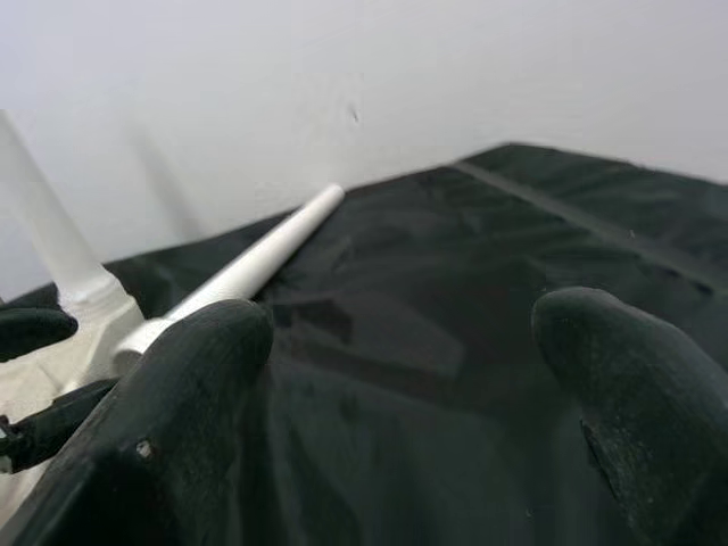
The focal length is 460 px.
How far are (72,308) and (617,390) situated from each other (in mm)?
425

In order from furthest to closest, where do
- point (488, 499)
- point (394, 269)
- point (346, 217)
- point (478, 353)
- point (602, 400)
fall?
point (346, 217), point (394, 269), point (478, 353), point (488, 499), point (602, 400)

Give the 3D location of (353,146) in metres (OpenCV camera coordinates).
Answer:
(-0.014, -0.157, 0.604)

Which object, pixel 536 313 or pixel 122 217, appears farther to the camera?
pixel 122 217

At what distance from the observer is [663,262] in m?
0.299

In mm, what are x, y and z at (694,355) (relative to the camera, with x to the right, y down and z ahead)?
(49, 13, 68)

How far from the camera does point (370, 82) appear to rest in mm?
580

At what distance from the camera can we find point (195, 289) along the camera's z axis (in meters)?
0.472

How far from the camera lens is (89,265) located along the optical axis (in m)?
0.389

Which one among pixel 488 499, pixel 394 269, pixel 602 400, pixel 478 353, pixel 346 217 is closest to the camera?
pixel 602 400

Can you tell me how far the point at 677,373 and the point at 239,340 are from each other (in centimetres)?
6.9

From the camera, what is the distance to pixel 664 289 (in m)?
0.272

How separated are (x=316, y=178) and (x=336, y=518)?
0.482 metres

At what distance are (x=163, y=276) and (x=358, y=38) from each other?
0.368 meters

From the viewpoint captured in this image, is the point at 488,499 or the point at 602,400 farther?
the point at 488,499

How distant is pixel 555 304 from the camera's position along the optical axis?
9.5 cm

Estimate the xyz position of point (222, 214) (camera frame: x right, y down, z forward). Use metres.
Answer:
(-0.189, -0.069, 0.616)

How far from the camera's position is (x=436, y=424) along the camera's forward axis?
219mm

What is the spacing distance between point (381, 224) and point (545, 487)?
0.373 meters

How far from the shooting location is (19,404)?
0.342 meters

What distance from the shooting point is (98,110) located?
0.563 m

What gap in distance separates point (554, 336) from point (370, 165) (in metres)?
0.542

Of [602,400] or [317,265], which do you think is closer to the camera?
[602,400]
